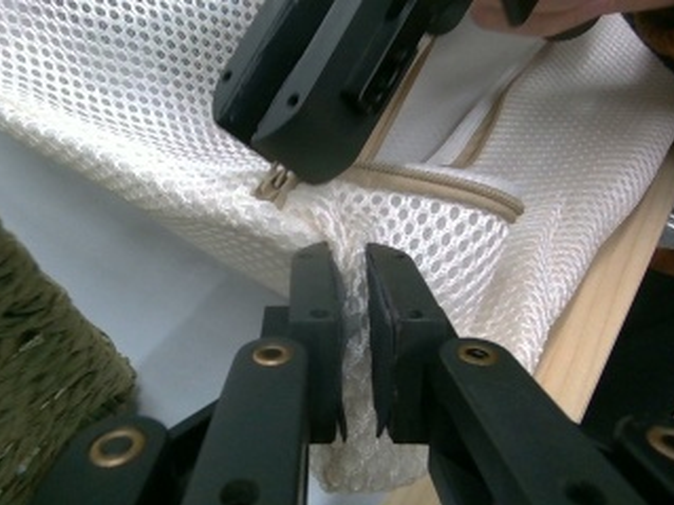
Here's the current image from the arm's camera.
Along the camera's viewing axis, pixel (163, 129) is 16.5cm out.
The range from the camera to pixel (668, 284) is 31.6cm.
For pixel (11, 429) versus pixel (579, 330), closer to the camera is pixel (11, 429).
Ranking pixel (444, 91) and pixel (176, 320) by depth, the farther comes out as pixel (444, 91).
Pixel (465, 148) appears at a camera distance of 19.9cm.
From pixel (176, 320) to pixel (11, 429) it is 5.8cm.
